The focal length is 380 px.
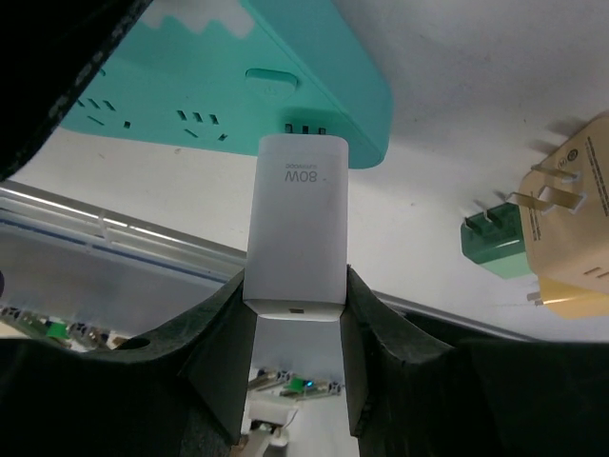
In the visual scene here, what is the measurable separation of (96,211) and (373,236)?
0.229 meters

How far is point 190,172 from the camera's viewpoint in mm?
241

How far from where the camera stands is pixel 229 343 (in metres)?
0.096

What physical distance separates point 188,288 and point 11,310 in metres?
0.508

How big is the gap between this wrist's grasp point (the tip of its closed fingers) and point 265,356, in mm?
622

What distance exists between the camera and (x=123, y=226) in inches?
12.59

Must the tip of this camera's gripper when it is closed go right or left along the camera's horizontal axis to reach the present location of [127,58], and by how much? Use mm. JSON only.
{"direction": "left", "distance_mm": 53}

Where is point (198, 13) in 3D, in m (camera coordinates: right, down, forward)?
(-0.030, -0.056, 0.097)

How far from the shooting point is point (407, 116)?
17.4 centimetres

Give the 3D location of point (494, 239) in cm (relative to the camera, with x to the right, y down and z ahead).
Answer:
(10.3, 0.7, 21.1)

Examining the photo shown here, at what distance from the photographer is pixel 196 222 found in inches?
11.74

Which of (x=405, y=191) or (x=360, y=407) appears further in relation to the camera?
(x=405, y=191)

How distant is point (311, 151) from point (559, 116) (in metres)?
0.116

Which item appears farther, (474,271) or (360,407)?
(474,271)

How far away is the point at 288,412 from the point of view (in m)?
1.072

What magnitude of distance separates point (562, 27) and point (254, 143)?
4.68 inches

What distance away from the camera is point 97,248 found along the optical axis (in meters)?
0.365

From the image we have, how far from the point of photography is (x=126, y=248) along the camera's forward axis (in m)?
0.360

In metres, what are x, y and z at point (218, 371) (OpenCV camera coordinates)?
(-0.022, 0.034, 0.086)

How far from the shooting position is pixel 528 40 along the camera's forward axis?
0.135 meters

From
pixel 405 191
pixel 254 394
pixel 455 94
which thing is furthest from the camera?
pixel 254 394

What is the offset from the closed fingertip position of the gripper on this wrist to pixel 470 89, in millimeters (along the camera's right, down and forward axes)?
(72, -76, 7)

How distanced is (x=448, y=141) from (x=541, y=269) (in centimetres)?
7.3

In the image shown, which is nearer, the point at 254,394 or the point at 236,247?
the point at 236,247

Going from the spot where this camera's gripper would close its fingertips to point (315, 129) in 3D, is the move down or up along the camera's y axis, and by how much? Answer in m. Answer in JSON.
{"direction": "up", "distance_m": 0.054}

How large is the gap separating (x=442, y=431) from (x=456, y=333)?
39.6cm

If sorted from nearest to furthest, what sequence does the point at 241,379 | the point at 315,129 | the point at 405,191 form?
the point at 241,379
the point at 315,129
the point at 405,191
